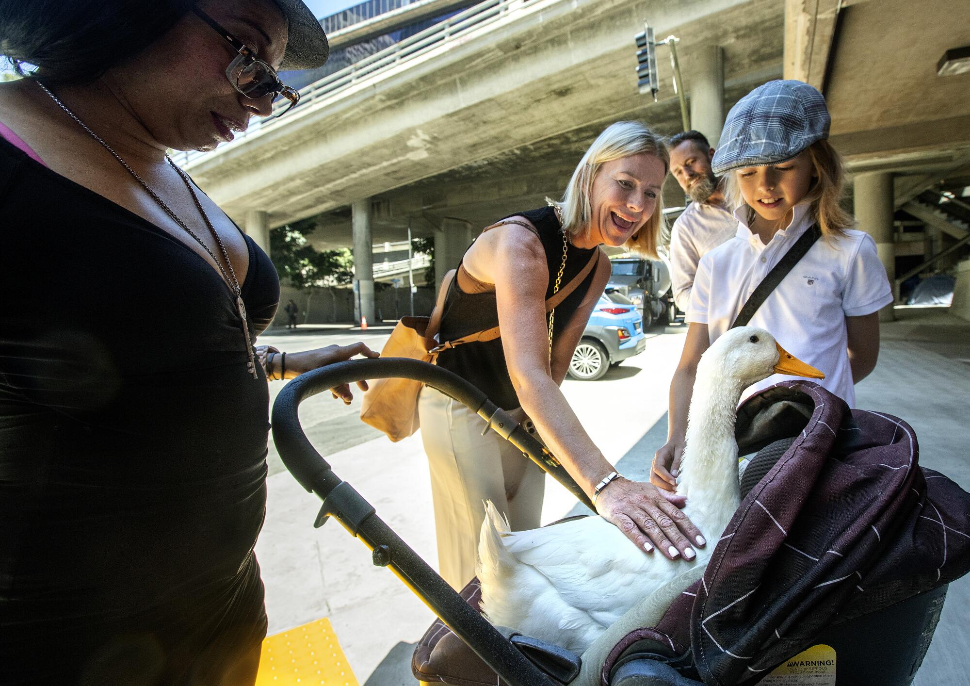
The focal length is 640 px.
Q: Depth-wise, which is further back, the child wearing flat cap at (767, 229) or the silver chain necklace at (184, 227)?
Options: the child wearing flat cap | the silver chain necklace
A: the child wearing flat cap
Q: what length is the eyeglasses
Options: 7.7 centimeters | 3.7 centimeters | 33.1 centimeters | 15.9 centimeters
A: 15.9 centimeters
